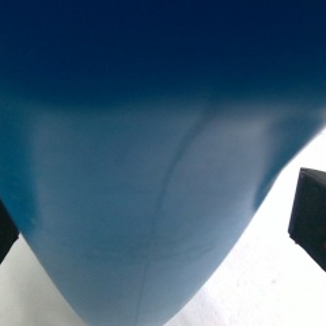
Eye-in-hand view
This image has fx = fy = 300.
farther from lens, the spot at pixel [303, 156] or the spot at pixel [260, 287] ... The spot at pixel [303, 156]
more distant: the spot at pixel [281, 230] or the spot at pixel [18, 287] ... The spot at pixel [281, 230]
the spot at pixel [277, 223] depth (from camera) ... 7.3 inches
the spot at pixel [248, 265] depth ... 6.6 inches
